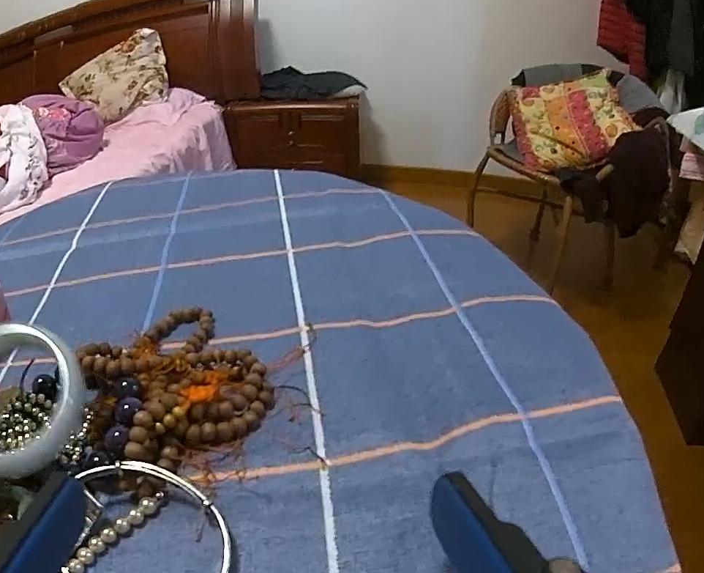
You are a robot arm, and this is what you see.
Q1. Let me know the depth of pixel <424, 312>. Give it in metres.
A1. Roughly 0.254 metres from the viewpoint.

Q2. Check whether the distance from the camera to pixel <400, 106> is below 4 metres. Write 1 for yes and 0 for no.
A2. 1

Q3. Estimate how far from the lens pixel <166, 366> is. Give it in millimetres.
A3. About 190 millimetres.

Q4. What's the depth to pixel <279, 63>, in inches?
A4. Close to 73.9 inches.

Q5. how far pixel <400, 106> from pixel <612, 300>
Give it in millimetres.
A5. They're about 1234 millimetres apart.

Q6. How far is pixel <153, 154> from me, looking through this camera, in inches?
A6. Somewhere near 45.1 inches.

